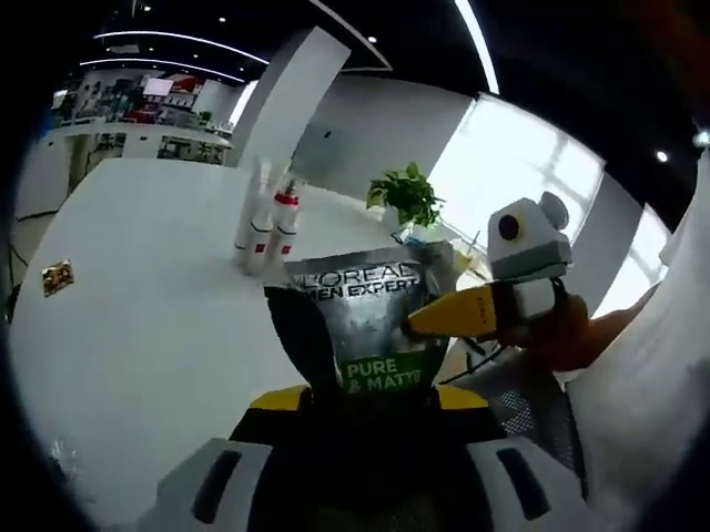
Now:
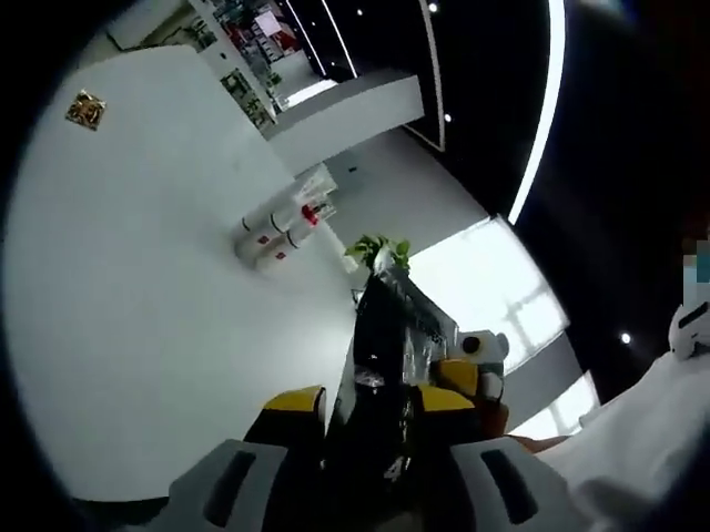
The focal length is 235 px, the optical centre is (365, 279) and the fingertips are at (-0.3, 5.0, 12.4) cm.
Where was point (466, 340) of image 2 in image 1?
[502, 223]
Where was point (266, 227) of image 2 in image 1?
[255, 235]
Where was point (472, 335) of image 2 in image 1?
[506, 212]
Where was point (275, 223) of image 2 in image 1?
[257, 227]
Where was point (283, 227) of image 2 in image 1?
[267, 226]
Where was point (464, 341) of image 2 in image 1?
[500, 225]
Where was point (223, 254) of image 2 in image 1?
[236, 281]
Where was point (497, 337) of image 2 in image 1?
[539, 203]
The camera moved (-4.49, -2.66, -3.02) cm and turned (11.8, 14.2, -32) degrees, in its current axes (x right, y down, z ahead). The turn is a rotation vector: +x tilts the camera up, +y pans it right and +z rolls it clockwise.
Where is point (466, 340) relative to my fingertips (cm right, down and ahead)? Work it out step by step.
Same point in image 1: (502, 223)
Lens distortion: too large to triangulate
Estimated depth: about 26.0 cm
Right of the camera: about 12.2 cm
Down from the camera: about 7.4 cm
From the fingertips = (right, down, depth) - fingertips = (12.2, 7.4, 26.0) - (-0.3, 5.0, 12.4) = (12.5, 2.4, 13.6) cm
Between the fingers? no
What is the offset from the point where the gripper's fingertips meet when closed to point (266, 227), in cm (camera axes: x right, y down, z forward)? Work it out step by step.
Same point in image 1: (255, 235)
Lens distortion: small
Without the rotation = (255, 235) rotated by (-11.8, -14.2, 32) degrees = (217, 206)
Disparity in x = 217 - 266 = -49 px
Pixels from centre = 217 - 365 = -148 px
Depth = (focal length * move right - pixels from centre * move ahead) / disparity = (235 * (-4.49) - (-148) * (-3.02)) / (-49) = (-1055.15 - 446.96) / (-49) = -1502.11 / (-49) = 30.7 cm
Right of the camera: about -14.1 cm
Down from the camera: about -7.4 cm
From the fingertips = (right, down, depth) - fingertips = (-14.1, -7.4, 30.7) - (-0.3, 5.0, 12.4) = (-13.8, -12.4, 18.3) cm
Between the fingers? no
